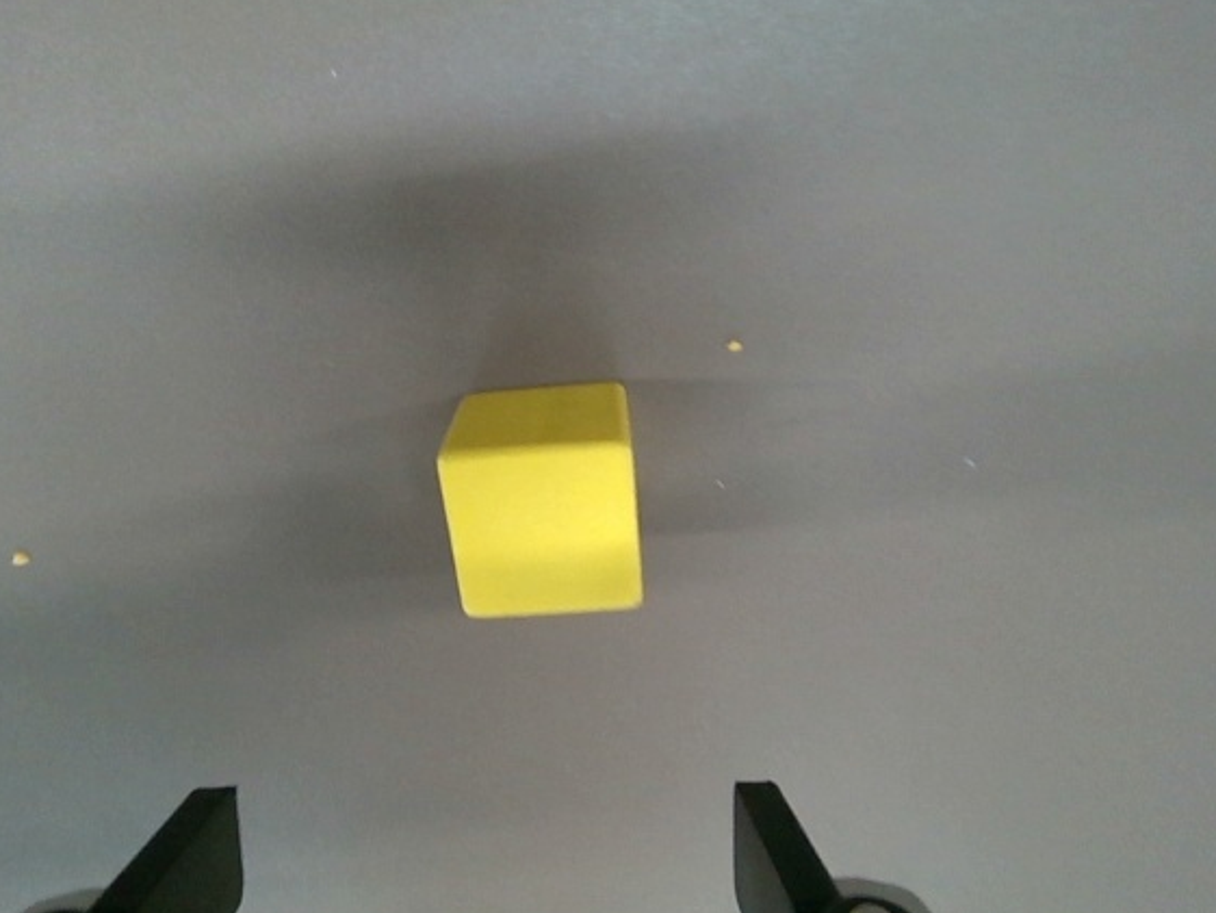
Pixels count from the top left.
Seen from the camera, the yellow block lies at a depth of 21 centimeters.
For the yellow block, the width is 5 centimeters.
